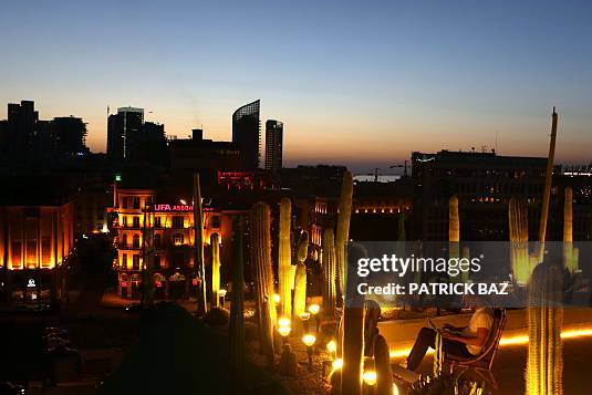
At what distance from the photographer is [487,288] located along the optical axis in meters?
29.1

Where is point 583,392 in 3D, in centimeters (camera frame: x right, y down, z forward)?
(723, 490, 1535)

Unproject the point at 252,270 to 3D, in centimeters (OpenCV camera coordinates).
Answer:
(-133, 225, 1858)

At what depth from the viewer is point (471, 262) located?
41154 millimetres

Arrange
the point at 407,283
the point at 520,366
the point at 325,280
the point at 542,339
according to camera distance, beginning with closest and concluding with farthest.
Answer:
the point at 542,339 → the point at 520,366 → the point at 325,280 → the point at 407,283

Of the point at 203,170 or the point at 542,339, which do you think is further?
the point at 203,170

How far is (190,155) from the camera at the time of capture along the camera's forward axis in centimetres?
6108

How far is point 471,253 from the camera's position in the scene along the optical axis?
54424 millimetres

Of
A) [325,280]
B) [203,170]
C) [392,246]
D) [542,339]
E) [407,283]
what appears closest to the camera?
[542,339]

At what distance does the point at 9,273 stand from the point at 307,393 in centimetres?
3152

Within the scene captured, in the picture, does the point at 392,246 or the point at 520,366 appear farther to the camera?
the point at 392,246

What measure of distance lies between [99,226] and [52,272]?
32500mm

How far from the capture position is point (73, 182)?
218 feet

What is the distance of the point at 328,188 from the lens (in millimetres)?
70222

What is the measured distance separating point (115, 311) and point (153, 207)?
835cm

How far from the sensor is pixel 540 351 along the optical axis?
32.0 ft

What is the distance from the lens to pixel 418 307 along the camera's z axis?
2444cm

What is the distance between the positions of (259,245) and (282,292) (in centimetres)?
157

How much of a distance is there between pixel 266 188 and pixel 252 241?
4409 centimetres

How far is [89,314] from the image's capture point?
118 feet

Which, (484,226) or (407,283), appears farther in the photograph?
(484,226)

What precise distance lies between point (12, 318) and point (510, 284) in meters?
27.7

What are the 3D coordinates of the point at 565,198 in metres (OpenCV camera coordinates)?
(9.85, 0.04, 22.29)
